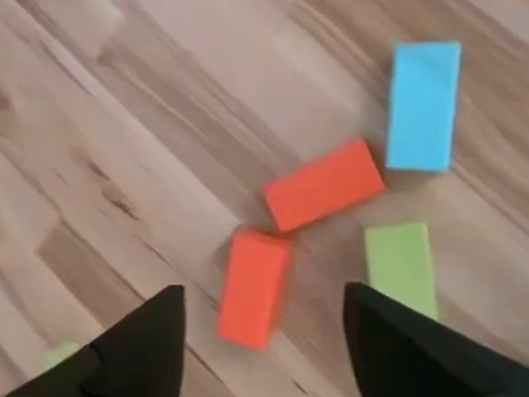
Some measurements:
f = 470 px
required jaw opening for the light blue block at (426,68) (mm): 29
camera-to-red-orange bar at (337,180) distance (mm): 245
the light blue block at (426,68) camera distance (mm): 222
real length of the red-orange bar at (337,180) (mm): 59
length of the light blue block at (426,68) (mm): 61
the red-orange bar at (337,180) grasp width (mm): 29
depth reading for the lime green block at (400,269) (mm): 224
